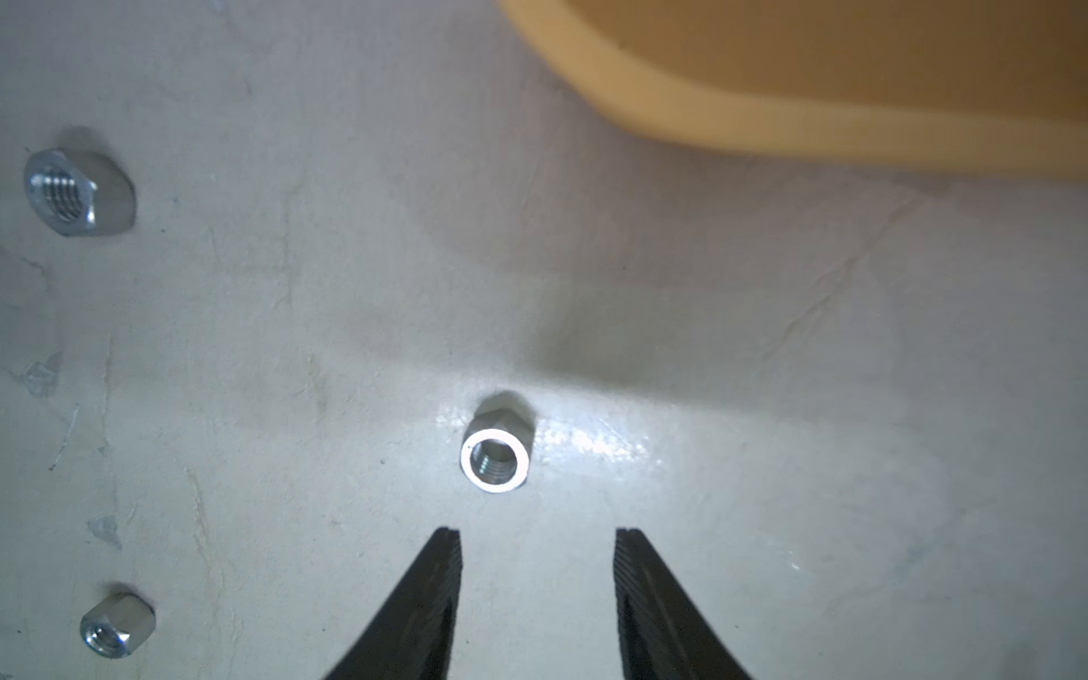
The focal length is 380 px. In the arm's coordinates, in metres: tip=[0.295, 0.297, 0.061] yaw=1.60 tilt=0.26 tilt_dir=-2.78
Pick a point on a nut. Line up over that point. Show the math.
Nut: at (495, 459)
Spot straight below the gripper: (551, 452)
Gap right in the image ≈ -0.020 m
Gap up in the image ≈ 0.000 m
Image right, in the arm's axes = (cos(yaw), sin(yaw)) = (cos(1.60), sin(1.60)) = (-0.029, 1.000)
Image up, in the arm's axes = (-sin(yaw), cos(yaw)) = (-1.000, -0.029)
Move = gap right × image right + gap up × image up = -0.020 × (-0.029, 1.000) + 0.000 × (-1.000, -0.029) = (0.001, -0.020) m
New position = tip + move = (0.295, 0.297) + (0.001, -0.020) = (0.296, 0.277) m
Length of the move = √(0.001² + (-0.020)²) = 0.02002 m
Lined up to begin with (within 0.02 m)? 0.02002 ≥ 0.02, so no
